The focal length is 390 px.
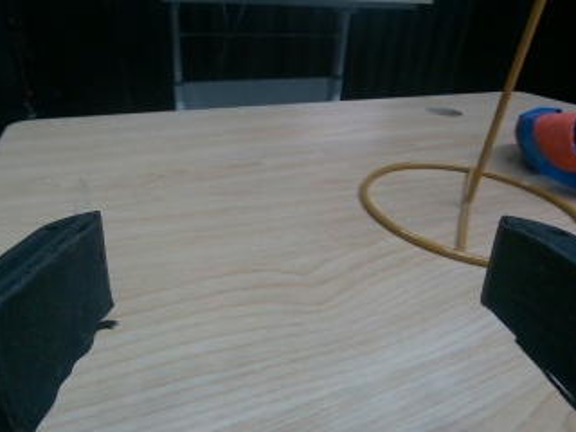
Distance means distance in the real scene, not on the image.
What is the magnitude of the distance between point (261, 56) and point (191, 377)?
1911mm

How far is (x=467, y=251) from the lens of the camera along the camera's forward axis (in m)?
0.256

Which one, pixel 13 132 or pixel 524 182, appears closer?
pixel 524 182

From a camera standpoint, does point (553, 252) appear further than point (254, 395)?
No

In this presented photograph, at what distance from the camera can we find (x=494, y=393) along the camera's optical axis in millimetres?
163

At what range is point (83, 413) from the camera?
0.139 metres

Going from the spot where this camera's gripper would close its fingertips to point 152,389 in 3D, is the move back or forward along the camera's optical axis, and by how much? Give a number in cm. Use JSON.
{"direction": "forward", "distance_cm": 3.7}

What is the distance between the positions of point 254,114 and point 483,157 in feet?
0.994

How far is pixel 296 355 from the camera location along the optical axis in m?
0.172

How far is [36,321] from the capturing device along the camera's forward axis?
0.062 meters

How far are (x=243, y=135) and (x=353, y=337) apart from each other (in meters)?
0.296

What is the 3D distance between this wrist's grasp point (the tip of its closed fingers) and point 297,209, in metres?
0.177

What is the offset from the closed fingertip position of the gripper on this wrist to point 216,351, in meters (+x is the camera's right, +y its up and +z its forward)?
(-0.033, -0.052, 0.056)

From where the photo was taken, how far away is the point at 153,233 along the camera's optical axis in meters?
0.249

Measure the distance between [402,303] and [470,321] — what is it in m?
0.033

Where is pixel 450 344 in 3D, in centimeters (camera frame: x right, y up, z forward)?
(7.5, -5.9, 18.5)

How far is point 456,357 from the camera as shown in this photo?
0.179 metres

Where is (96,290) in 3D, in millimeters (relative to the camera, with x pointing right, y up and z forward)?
(-42, -17, 83)

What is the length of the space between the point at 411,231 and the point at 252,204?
113 mm

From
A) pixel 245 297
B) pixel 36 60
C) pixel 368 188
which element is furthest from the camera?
pixel 36 60

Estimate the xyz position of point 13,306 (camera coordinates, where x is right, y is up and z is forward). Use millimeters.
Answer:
(-42, -14, 57)

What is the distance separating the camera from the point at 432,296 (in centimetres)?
21.5

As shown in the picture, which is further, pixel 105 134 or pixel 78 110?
pixel 78 110

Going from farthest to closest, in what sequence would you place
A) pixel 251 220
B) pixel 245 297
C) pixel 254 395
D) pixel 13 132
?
pixel 13 132, pixel 251 220, pixel 245 297, pixel 254 395

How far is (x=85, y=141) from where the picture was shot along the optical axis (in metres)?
0.391

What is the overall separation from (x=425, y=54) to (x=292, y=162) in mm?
2585

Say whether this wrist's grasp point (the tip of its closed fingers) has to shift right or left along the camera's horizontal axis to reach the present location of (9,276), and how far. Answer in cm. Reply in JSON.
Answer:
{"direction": "left", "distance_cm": 4.6}
